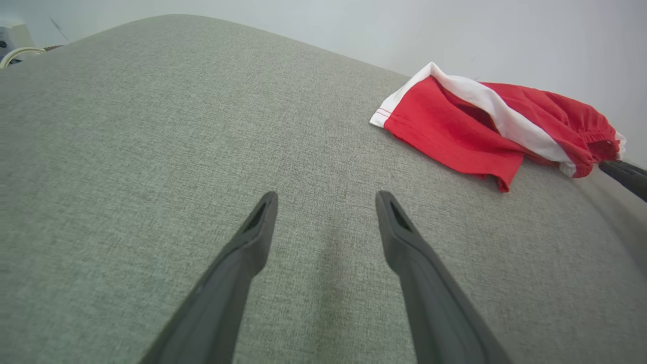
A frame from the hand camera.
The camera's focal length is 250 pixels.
> Pixel column 93, row 229 or pixel column 574, row 256: which one is farther away from the camera? Reply in plain English.
Of pixel column 93, row 229 and pixel column 574, row 256, the one with the larger depth is pixel column 574, row 256.
> From this vantage point, how far off is pixel column 548, row 69? Reply in plain English.
By my estimate, pixel column 548, row 69 is 51.5 cm from the camera.
> Which of pixel column 47, row 150 and pixel column 515, row 98 is at the front, depth-wise? Reply in plain English.
Looking at pixel column 47, row 150 and pixel column 515, row 98, the camera sits closer to pixel column 47, row 150.
> Not the pixel distance, the real one: how far is pixel column 329, row 131 from pixel column 515, row 98? Reply in plain English.
Measured point to point, pixel column 329, row 131 and pixel column 515, row 98 are 20.8 cm apart.
> So how far away from us is pixel column 319, row 134 in this picture? Reply in plain English.
Relative to the camera, pixel column 319, row 134 sits at a depth of 19.8 cm.
> Guess how far pixel column 329, row 131 is from the lens. Reply in plain English.
Along the camera's viewing axis, pixel column 329, row 131 is 20.4 cm out.
